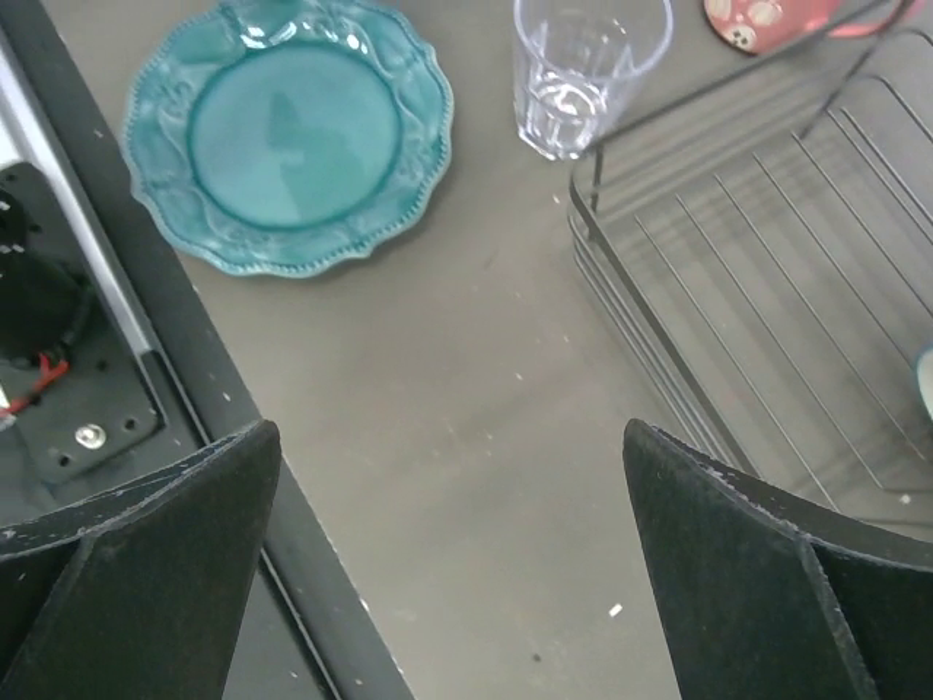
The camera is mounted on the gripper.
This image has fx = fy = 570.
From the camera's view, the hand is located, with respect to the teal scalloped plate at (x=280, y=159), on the right.
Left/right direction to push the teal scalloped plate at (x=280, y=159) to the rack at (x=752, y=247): right.
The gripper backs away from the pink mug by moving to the left.
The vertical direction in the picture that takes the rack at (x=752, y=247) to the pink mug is up.
